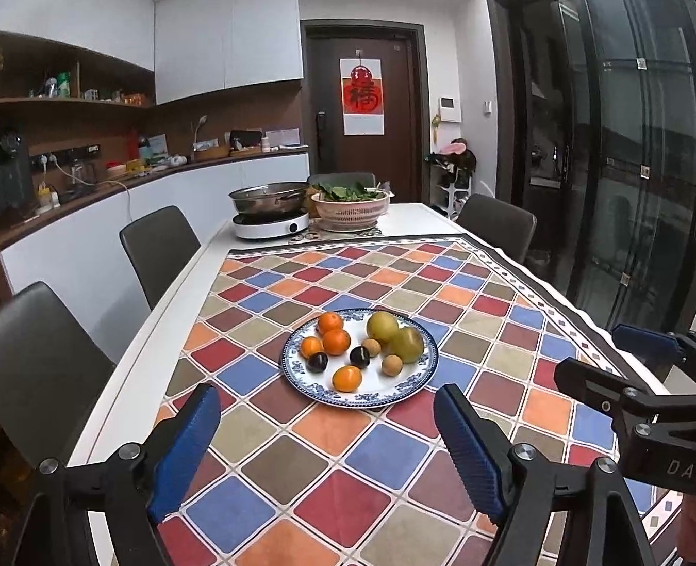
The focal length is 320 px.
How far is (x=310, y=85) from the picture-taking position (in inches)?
83.80

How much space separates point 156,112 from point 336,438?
8.239 ft

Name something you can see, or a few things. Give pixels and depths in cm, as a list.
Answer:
- blue-and-white plate [294,372]: 39.6 cm
- white induction cooker [271,224]: 89.9 cm

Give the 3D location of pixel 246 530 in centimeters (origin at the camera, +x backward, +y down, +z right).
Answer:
(-20.8, 21.9, -8.7)

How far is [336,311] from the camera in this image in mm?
524

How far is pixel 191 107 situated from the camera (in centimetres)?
185.8

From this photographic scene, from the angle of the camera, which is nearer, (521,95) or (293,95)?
(521,95)

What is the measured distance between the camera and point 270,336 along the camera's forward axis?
49.0 centimetres

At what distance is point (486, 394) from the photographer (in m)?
0.358

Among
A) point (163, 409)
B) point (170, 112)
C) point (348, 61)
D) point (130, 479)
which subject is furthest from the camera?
point (348, 61)

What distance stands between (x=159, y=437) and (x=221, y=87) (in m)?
2.163

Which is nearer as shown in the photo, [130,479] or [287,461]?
[130,479]

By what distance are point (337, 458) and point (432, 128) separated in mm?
2500

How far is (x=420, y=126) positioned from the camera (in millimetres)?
2271

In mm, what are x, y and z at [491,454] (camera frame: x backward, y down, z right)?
(-72, 46, 41)

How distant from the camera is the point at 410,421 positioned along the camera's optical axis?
1.085 ft

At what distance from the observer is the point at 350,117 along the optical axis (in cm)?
228.7

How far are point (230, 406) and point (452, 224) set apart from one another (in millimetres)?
960
